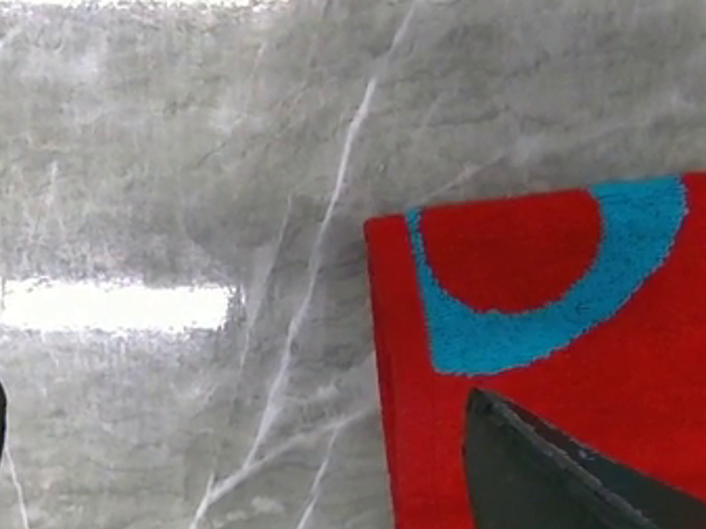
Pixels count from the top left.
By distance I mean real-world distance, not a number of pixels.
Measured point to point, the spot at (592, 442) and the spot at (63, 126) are 6.4 inches apart.
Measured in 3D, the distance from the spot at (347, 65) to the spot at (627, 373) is 4.2 inches.
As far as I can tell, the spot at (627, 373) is 8.7 inches from the camera.
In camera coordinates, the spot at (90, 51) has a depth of 7.9 inches.
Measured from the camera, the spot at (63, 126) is 8.0 inches away.
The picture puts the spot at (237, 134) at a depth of 8.1 inches.
